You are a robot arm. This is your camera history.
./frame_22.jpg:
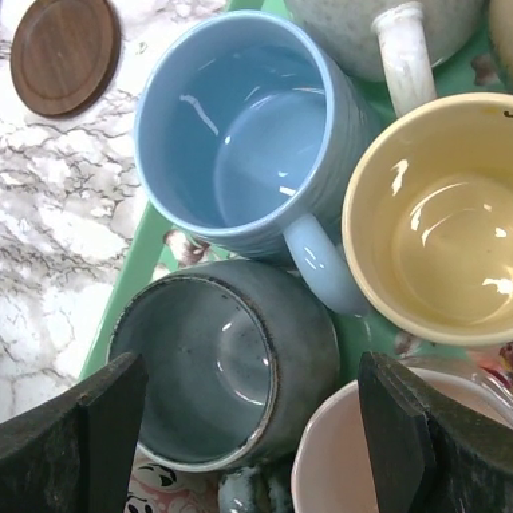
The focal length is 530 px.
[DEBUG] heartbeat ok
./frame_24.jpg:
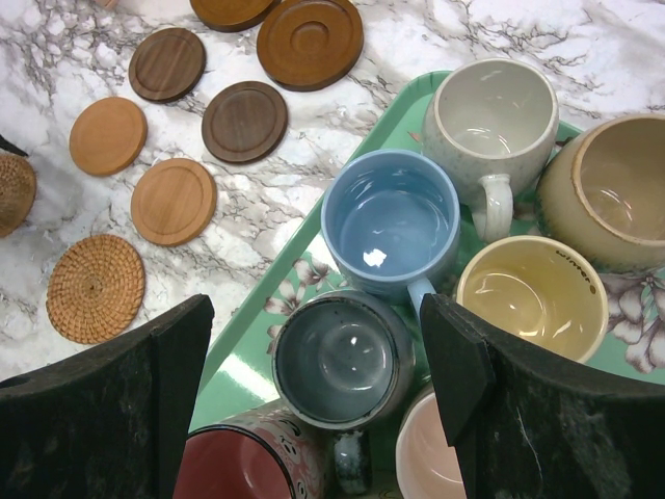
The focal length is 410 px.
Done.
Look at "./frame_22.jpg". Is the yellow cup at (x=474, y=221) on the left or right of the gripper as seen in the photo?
right

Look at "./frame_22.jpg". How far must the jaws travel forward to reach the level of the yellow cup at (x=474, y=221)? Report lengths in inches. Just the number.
4.1

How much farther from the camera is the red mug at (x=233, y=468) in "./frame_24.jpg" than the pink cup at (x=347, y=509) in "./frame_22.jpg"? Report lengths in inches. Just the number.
4.1

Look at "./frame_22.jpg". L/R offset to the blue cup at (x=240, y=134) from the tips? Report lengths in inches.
left: 0.4

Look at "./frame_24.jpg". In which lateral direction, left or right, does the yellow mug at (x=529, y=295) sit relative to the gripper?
right

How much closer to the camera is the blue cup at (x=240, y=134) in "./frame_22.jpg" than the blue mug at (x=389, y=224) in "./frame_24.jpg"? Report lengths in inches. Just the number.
2.4

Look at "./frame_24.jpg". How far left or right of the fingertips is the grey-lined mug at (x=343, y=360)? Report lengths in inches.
right: 0.6

